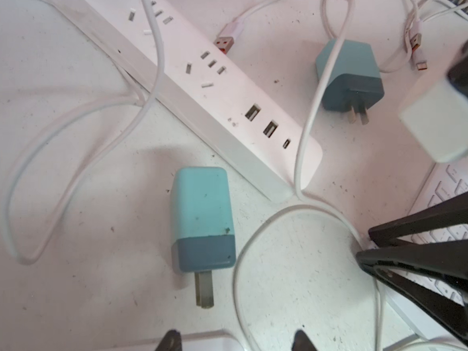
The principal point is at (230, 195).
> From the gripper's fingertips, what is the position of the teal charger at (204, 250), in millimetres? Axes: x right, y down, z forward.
(-13, -27, 22)
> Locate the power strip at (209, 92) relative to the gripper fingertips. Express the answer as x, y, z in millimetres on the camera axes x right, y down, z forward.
(-14, -106, 59)
